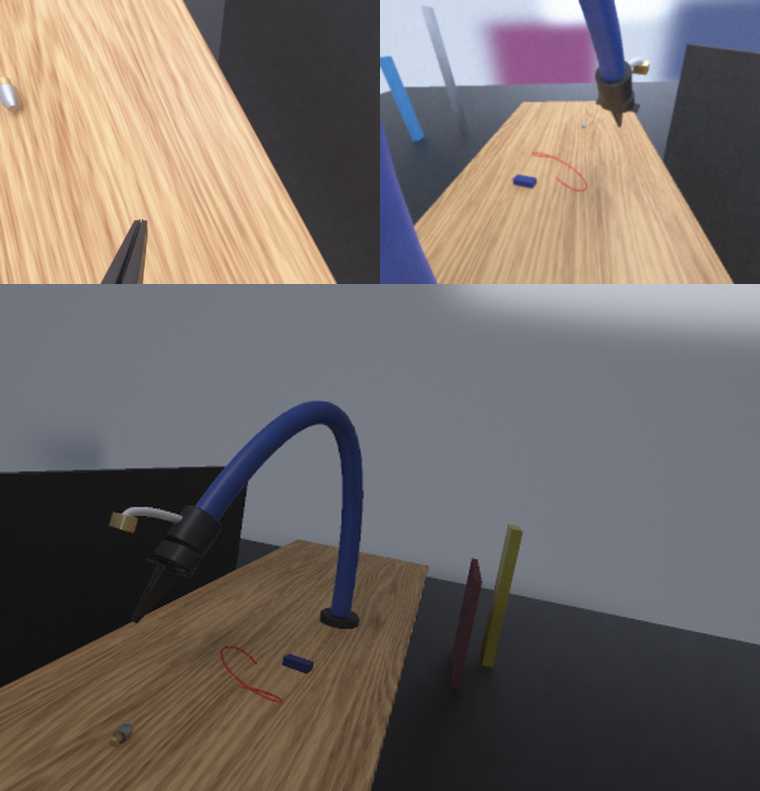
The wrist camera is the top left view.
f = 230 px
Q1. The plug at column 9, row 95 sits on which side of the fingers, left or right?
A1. left

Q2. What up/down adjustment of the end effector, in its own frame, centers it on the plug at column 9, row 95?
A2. up 1.9 inches

